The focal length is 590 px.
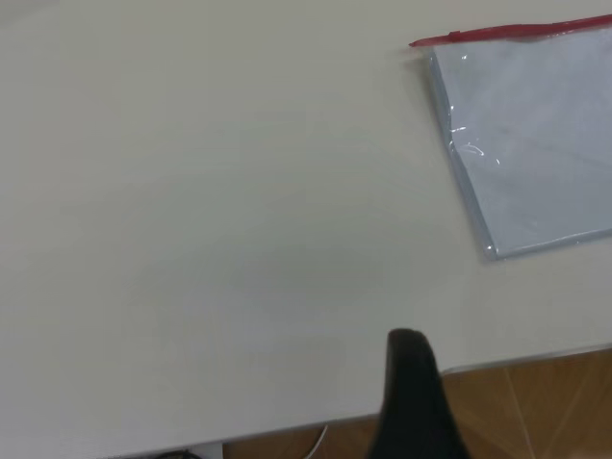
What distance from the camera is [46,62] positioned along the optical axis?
60.8 cm

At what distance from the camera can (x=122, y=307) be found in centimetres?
49.0

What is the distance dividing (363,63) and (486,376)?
804 mm

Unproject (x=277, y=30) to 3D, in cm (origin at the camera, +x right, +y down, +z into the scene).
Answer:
(-2.9, -20.6, 61.6)

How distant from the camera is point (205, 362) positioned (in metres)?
0.468

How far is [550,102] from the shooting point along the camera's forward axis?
0.557 metres

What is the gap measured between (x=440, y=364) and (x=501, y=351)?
5.0 centimetres

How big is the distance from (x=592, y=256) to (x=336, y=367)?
0.235 metres

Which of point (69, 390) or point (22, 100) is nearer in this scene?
point (69, 390)

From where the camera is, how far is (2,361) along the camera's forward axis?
1.560 feet

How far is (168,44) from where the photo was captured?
24.12 inches

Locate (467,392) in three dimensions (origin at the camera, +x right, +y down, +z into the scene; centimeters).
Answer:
(31.9, 32.3, 116.7)

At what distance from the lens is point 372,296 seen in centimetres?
48.7

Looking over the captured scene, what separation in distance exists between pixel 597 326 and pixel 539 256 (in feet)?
0.232

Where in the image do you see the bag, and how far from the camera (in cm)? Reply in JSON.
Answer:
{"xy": [537, 142], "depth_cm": 53.9}

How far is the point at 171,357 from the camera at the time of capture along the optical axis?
0.471 m
